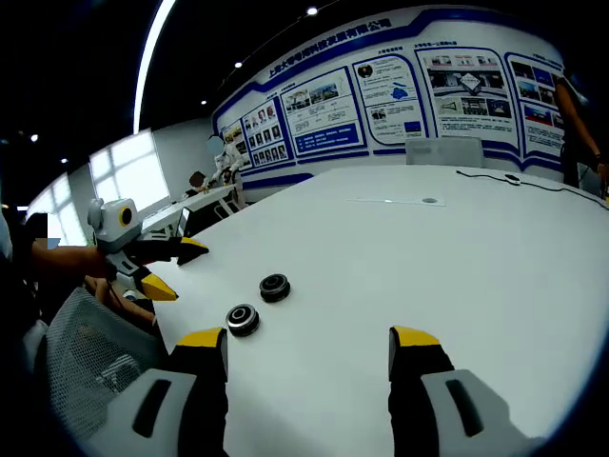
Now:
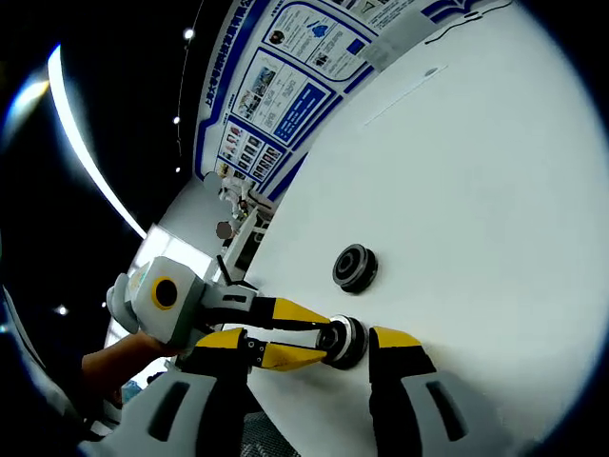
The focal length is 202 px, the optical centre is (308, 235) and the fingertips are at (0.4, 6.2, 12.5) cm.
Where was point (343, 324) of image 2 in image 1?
[250, 311]
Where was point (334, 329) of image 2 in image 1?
[244, 310]
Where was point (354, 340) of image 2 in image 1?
[250, 322]
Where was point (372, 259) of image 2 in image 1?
[287, 289]
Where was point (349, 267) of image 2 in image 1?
[272, 285]
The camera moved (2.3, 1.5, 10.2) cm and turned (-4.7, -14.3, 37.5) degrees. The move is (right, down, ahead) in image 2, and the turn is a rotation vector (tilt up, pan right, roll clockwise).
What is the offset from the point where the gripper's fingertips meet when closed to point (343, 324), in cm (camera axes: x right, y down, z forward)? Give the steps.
Match in image 1: (250, 311)
Lens distortion: too large to triangulate
Depth by eye ≈ 14.0 cm
Right of the camera ≈ 2.6 cm
Down from the camera ≈ 6.7 cm
From the fingertips = (right, down, depth) - fingertips = (2.6, 6.7, 14.0) - (0.4, 6.2, 12.5) = (2.2, 0.5, 1.5) cm
Between the fingers? maybe
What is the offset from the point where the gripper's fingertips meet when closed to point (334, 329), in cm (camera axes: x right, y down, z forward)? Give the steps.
Match in image 1: (244, 310)
Lens distortion: too large to triangulate
Depth by eye ≈ 13.9 cm
Right of the camera ≈ 2.0 cm
Down from the camera ≈ 7.1 cm
From the fingertips = (right, down, depth) - fingertips = (2.0, 7.1, 13.9) - (0.4, 6.2, 12.5) = (1.6, 0.9, 1.4) cm
Between the fingers? maybe
